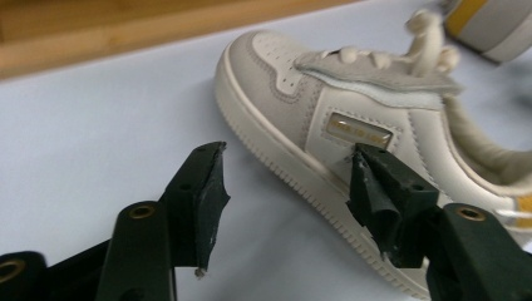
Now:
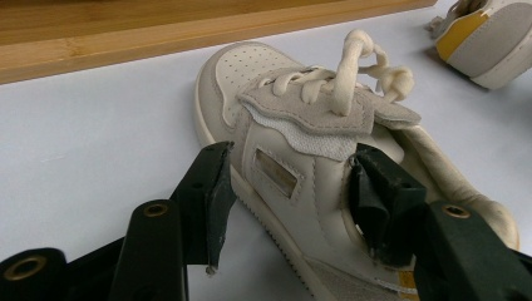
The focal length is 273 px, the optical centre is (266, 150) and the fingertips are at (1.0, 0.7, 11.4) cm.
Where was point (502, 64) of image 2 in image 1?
[513, 36]
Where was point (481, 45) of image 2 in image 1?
[491, 18]
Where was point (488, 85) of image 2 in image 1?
[500, 58]
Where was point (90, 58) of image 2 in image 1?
[123, 45]
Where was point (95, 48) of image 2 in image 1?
[127, 36]
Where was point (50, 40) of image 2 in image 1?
[89, 30]
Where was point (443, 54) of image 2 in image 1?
[453, 30]
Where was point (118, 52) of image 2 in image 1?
[147, 39]
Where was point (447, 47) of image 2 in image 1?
[457, 22]
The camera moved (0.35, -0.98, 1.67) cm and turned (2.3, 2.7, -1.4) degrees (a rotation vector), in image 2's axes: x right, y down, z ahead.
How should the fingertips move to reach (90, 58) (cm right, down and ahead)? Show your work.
Same point in image 1: (123, 45)
Lens distortion: small
Without the rotation = (123, 45) rotated by (-2.3, -2.7, 1.4) degrees = (111, 51)
Shift in x = 111 - 90 = 21 px
Pixels from centre = 111 - 266 = -155 px
Depth = (focal length * move right - pixels from centre * move ahead) / shift = (273 * 0.35 - (-155) * 1.67) / 21 = (95.55 - (-258.85)) / 21 = 354.4 / 21 = 16.9 cm
Right of the camera = (x - centre x) * depth / focal length = (90 - 266) * 16.9 / 273 = -10.9 cm
Down from the camera = (y - centre y) * depth / focal length = (58 - 150) * 16.9 / 273 = -5.7 cm
From the fingertips = (right, down, depth) - fingertips = (-10.9, -5.7, 16.9) - (1.0, 0.7, 11.4) = (-11.9, -6.4, 5.5) cm
Between the fingers? no
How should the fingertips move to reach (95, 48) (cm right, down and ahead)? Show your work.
Same point in image 1: (127, 36)
Lens distortion: small
Without the rotation = (127, 36) rotated by (-2.3, -2.7, 1.4) degrees = (116, 42)
Shift in x = 116 - 95 = 21 px
Pixels from centre = 116 - 266 = -150 px
Depth = (focal length * move right - pixels from centre * move ahead) / shift = (273 * 0.35 - (-150) * 1.67) / 21 = (95.55 - (-250.5)) / 21 = 346.05 / 21 = 16.5 cm
Right of the camera = (x - centre x) * depth / focal length = (95 - 266) * 16.5 / 273 = -10.3 cm
Down from the camera = (y - centre y) * depth / focal length = (48 - 150) * 16.5 / 273 = -6.2 cm
From the fingertips = (right, down, depth) - fingertips = (-10.3, -6.2, 16.5) - (1.0, 0.7, 11.4) = (-11.3, -6.9, 5.1) cm
Between the fingers? no
